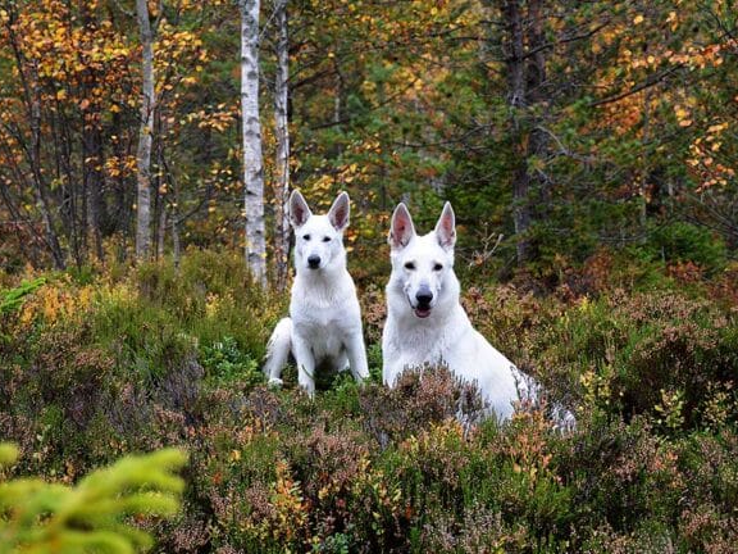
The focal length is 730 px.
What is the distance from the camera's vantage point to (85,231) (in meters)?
10.4

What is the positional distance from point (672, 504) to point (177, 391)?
9.44 ft

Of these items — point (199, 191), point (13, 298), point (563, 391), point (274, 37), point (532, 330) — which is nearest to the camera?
point (13, 298)

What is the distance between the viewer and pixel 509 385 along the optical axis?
497 centimetres

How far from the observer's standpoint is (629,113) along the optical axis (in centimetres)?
1604

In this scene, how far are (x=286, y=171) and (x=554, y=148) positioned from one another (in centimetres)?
371

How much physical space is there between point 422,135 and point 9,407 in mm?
7681

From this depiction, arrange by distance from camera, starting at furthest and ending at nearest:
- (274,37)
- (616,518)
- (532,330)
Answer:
(274,37) > (532,330) > (616,518)

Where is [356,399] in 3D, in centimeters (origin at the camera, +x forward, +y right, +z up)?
(508, -9, -85)

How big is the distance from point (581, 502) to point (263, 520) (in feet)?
4.78

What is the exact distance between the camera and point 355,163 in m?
9.98

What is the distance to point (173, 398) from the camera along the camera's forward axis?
15.1ft

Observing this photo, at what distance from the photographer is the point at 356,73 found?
62.7ft

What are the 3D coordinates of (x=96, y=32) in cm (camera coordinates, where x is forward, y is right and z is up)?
(1062, -403, 361)

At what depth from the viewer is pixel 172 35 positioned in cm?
1096

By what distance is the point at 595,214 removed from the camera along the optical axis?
1020cm

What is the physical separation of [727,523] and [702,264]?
8529 millimetres

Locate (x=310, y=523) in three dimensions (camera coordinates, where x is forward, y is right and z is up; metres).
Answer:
(3.15, -0.25, -1.07)

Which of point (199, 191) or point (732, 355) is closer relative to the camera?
point (732, 355)

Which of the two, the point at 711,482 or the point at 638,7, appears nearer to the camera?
the point at 711,482

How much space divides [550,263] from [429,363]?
5.55m

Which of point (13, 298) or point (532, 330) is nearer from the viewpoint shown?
point (13, 298)

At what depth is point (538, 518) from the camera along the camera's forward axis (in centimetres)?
323
